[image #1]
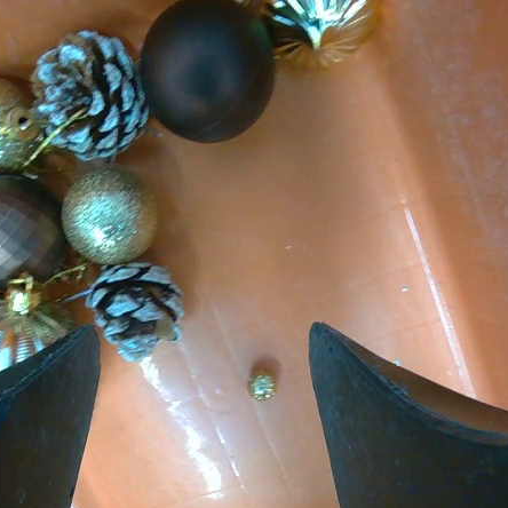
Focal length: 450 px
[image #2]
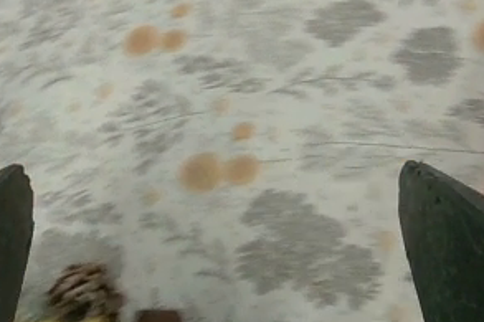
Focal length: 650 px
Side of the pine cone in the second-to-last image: left.
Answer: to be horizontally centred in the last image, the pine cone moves right.
